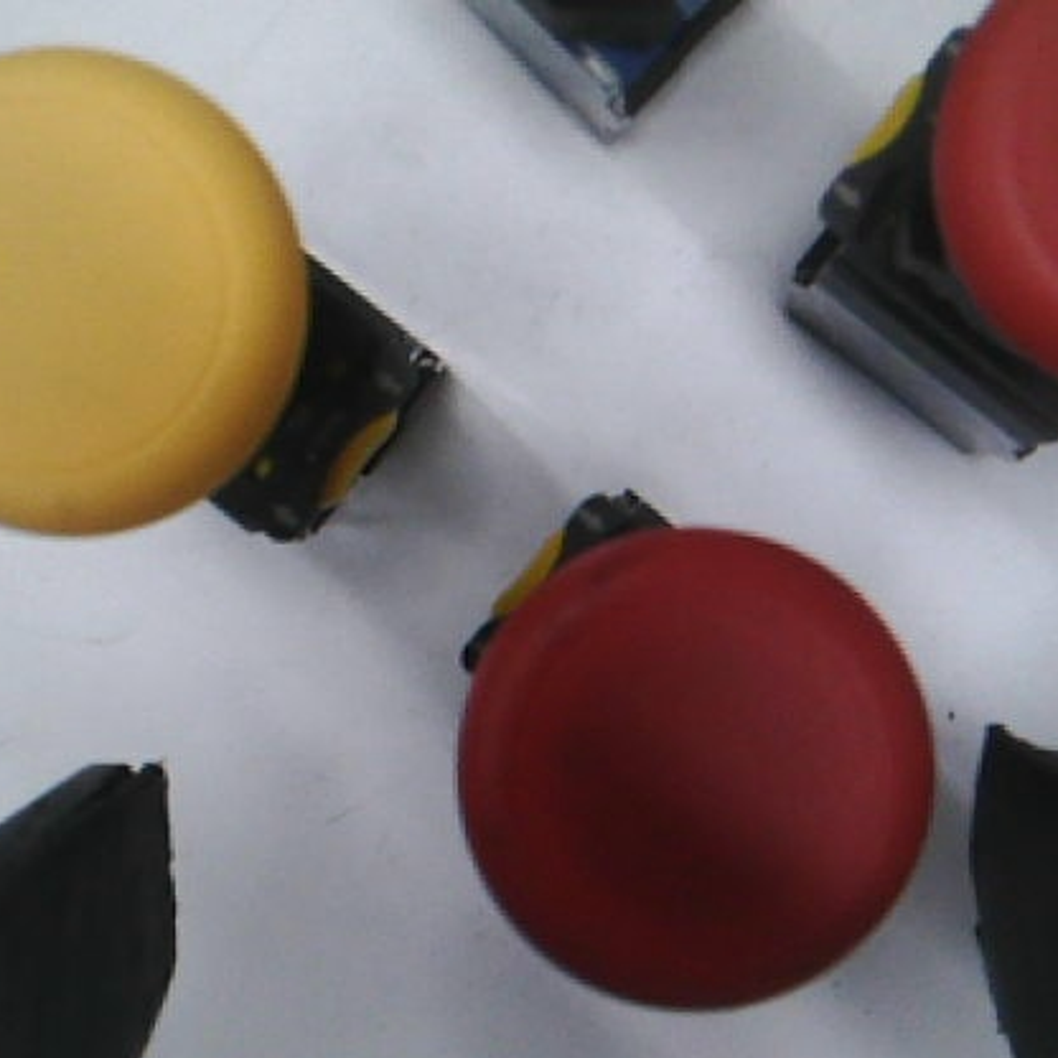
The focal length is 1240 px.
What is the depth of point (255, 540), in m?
0.174
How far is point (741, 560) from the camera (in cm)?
9.8
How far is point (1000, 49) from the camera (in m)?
0.096
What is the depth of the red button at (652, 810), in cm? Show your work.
True size ~ 3.8 cm
Edges: (527, 936), (863, 600)
Size in pixels = sqrt((863 - 527)**2 + (936 - 600)**2) = 475 px
Depth = focal length * true size / size in pixels = 1240 * 3.8 / 475 = 9.9 cm
